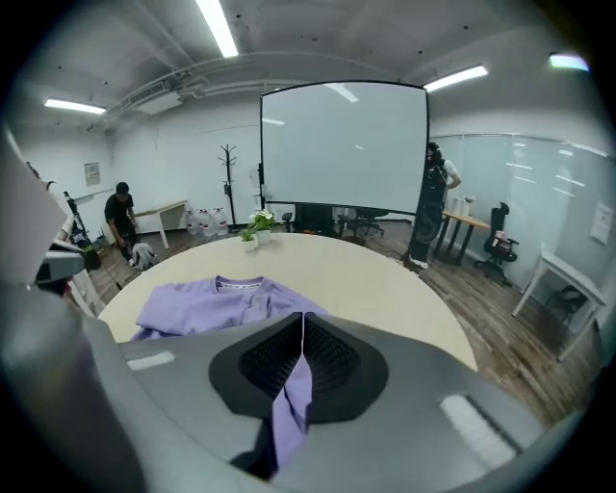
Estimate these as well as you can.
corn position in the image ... Not in the image.
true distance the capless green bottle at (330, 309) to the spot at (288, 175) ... No capless green bottle in view.
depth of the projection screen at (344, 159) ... 88.2 centimetres.
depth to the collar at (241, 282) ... 37.3 centimetres.
